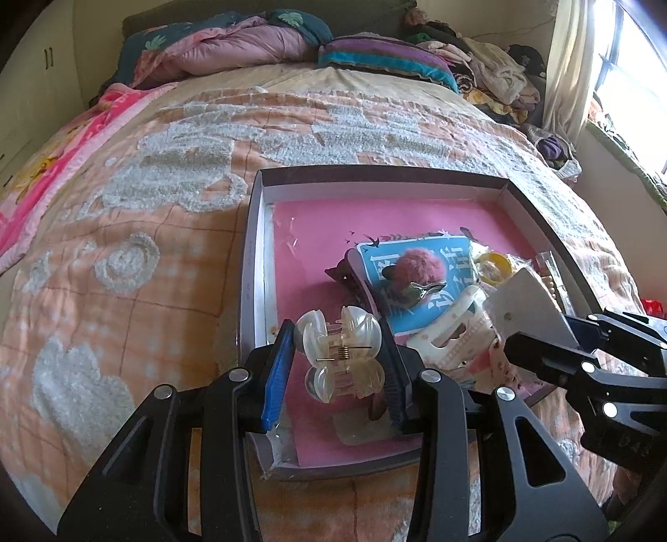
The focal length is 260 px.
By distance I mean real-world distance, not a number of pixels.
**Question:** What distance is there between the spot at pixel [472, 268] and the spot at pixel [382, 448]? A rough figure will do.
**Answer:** Around 0.15 metres

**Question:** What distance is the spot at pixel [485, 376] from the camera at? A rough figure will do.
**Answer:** Around 0.14 metres

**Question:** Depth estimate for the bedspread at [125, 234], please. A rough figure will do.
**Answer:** Around 0.19 metres

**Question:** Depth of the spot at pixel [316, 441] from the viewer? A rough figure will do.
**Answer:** Around 0.12 metres

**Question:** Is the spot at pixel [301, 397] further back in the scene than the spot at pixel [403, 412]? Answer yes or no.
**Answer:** Yes

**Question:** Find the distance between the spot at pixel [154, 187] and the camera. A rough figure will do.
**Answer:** Around 0.24 metres

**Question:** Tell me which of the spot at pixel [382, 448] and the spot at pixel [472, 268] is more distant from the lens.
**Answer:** The spot at pixel [472, 268]

